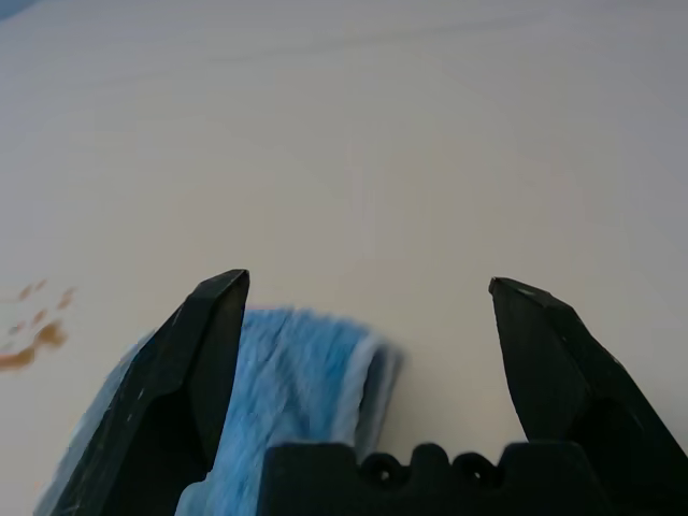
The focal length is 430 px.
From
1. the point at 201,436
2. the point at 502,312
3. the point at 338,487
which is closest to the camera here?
the point at 338,487

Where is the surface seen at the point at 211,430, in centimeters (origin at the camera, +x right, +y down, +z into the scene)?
(-2.6, 3.5, 8.6)

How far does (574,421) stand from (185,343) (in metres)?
0.075

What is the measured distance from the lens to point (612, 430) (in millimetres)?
73

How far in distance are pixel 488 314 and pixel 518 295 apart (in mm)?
65

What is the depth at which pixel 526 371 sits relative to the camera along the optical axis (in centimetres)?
9.9

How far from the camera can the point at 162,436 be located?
7.2 centimetres

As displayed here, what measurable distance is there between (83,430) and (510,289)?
0.604 feet

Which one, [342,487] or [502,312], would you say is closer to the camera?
[342,487]

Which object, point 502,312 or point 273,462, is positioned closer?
point 273,462

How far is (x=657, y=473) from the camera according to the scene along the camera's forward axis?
2.50 inches

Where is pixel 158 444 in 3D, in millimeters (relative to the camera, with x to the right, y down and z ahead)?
(-30, 32, 71)

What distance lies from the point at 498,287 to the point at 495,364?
1.97 inches

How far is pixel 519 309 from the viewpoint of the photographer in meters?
0.105

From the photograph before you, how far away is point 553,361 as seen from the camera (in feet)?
0.288

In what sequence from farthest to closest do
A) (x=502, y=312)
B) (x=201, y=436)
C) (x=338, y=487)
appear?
(x=502, y=312), (x=201, y=436), (x=338, y=487)

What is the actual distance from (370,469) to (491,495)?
16mm

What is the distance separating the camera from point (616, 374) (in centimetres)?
7.8

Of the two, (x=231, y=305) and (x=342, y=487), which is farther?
(x=231, y=305)

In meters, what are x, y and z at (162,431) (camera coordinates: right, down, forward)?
(-0.030, 0.030, 0.072)

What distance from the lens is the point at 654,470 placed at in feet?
0.211

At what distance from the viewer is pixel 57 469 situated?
17.3 cm
